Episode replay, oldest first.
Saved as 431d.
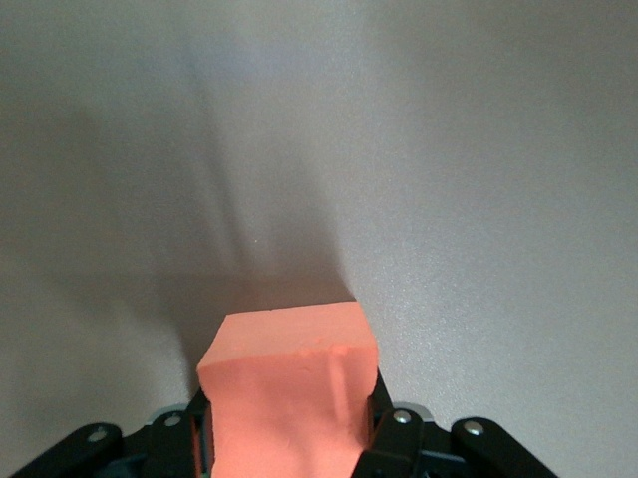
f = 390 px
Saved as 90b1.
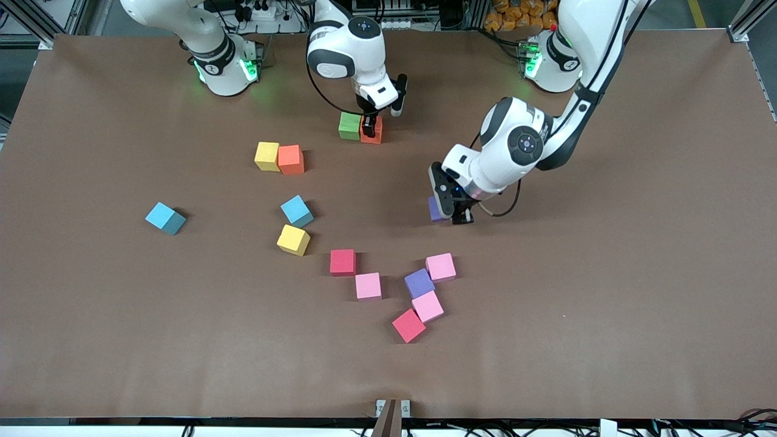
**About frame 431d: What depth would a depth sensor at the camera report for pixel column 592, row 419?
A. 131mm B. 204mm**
B

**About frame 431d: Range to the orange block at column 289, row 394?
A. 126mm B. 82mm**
A

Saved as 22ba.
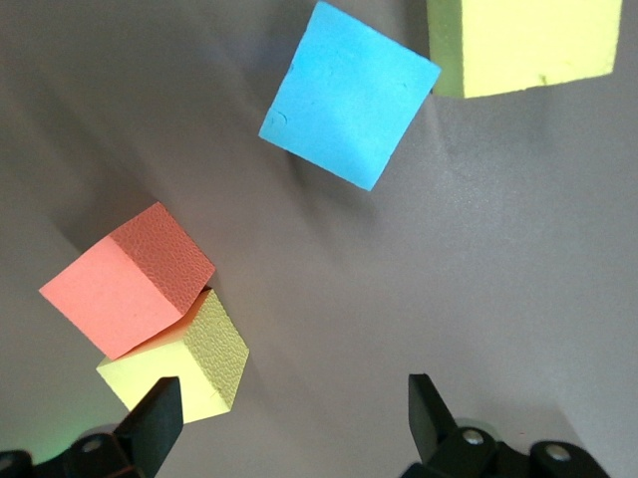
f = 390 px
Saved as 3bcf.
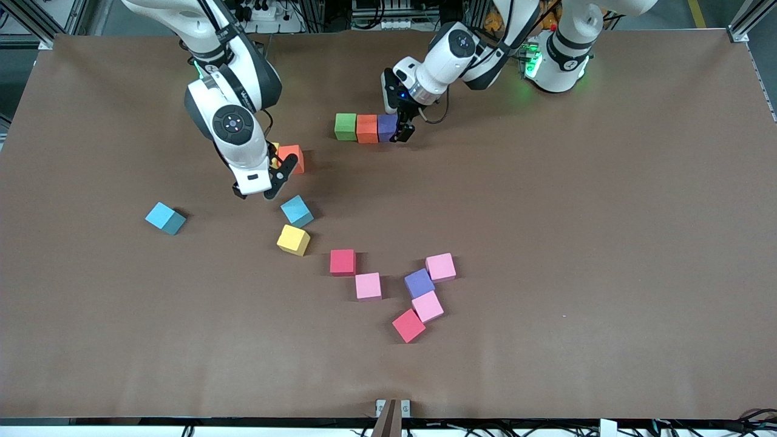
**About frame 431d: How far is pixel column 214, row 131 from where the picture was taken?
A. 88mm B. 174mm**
B

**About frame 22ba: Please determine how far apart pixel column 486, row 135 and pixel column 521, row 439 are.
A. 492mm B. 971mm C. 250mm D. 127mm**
C

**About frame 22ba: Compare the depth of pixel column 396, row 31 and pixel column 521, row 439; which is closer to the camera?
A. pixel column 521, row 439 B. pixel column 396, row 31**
B

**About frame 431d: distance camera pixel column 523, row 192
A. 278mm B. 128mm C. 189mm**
C

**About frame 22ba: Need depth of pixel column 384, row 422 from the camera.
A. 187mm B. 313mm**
B

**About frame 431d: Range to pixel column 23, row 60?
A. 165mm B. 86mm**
A

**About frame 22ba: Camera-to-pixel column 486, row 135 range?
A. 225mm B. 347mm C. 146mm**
A

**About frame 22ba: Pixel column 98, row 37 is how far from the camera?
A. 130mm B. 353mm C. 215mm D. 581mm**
C

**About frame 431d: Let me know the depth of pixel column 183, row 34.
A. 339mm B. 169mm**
B

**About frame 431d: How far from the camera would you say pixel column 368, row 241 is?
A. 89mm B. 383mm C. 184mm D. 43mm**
C

